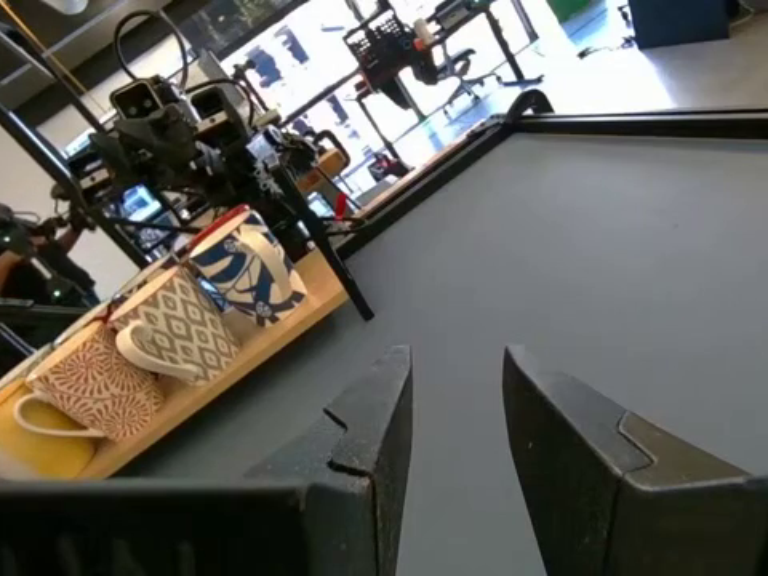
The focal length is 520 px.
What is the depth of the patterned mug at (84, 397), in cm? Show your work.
Physical span ≈ 10.5 cm
Edges: (47, 358), (123, 437)
Span in the image = sqrt((123 - 47)^2 + (437 - 358)^2) = 110 px
Distance from the camera = focal length * physical span / span in the image = 520 * 10.5 / 110 = 49.6 cm
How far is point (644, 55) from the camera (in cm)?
266.8
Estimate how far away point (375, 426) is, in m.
0.070
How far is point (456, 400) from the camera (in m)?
0.336
